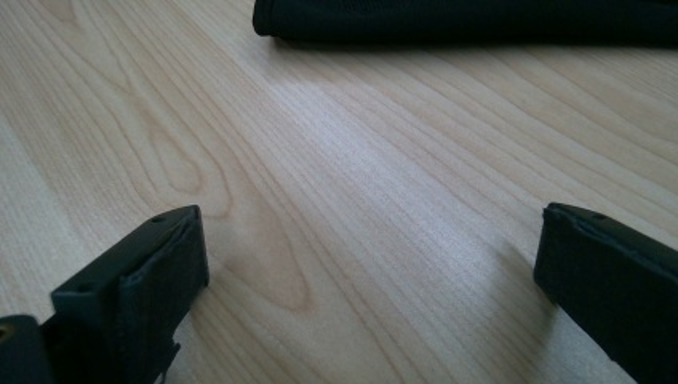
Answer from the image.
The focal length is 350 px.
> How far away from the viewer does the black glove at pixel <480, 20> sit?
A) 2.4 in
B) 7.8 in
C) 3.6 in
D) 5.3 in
D
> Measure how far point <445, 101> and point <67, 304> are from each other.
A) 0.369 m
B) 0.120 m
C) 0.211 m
B
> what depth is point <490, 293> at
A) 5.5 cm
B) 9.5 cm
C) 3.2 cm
B
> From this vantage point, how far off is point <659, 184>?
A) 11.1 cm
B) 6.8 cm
A
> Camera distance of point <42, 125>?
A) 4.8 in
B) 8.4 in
A
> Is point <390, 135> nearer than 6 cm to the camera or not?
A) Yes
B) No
B
